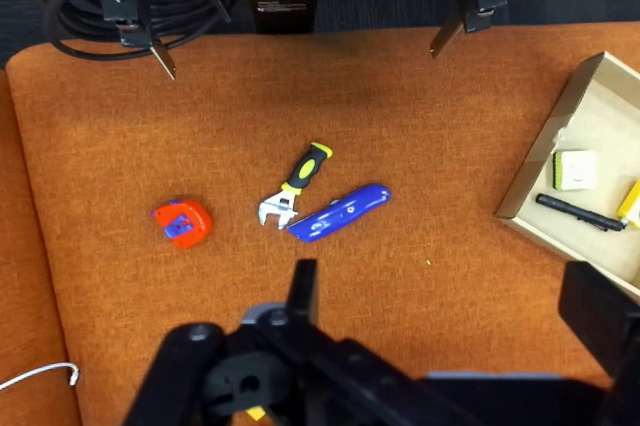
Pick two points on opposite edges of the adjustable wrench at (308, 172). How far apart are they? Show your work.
Actual span ≈ 10.8 cm
Opposite edges: (274, 214), (329, 148)
Span in the image = sqrt((329 - 274)^2 + (214 - 148)^2) = 86 px
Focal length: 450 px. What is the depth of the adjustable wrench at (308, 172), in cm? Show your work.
Depth = focal length * actual span / span in the image = 450 * 10.8 / 86 = 56.5 cm
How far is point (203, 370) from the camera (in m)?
0.096
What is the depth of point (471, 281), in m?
0.618
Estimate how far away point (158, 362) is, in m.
0.097
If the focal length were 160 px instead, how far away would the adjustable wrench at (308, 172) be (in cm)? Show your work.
Depth = focal length * actual span / span in the image = 160 * 10.8 / 86 = 20.1 cm
